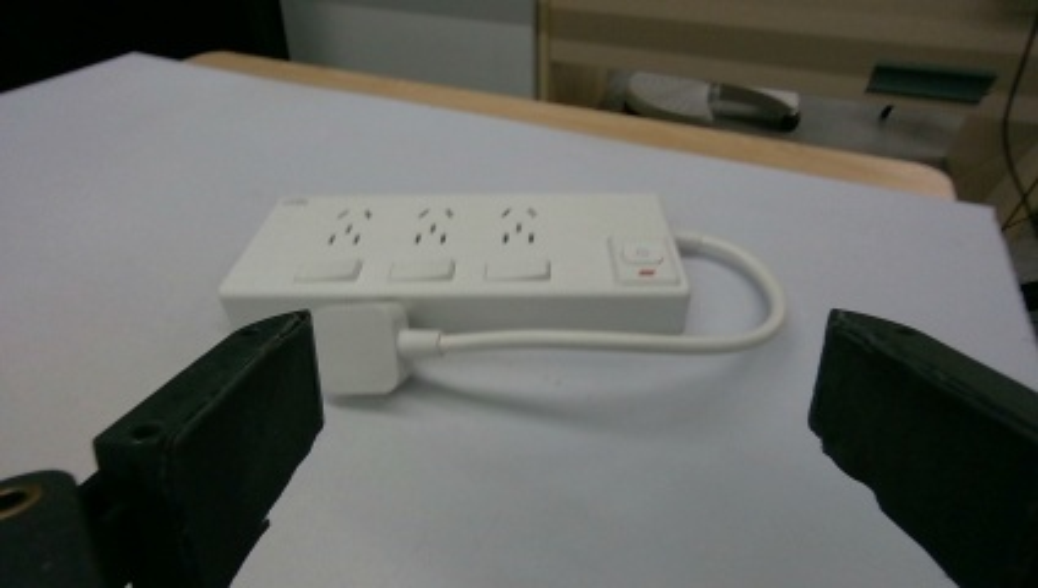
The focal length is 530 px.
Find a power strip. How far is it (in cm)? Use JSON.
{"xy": [512, 260], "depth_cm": 25.0}
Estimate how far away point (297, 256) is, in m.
0.26
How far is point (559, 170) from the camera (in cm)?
36.8
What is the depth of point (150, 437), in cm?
6.1
